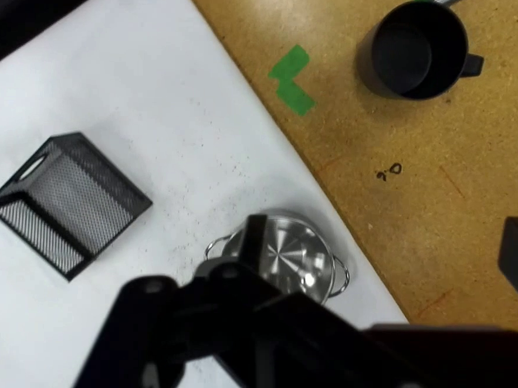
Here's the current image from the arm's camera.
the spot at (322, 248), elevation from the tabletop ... 29 mm
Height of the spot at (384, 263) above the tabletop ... 0 mm
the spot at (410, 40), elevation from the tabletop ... 27 mm
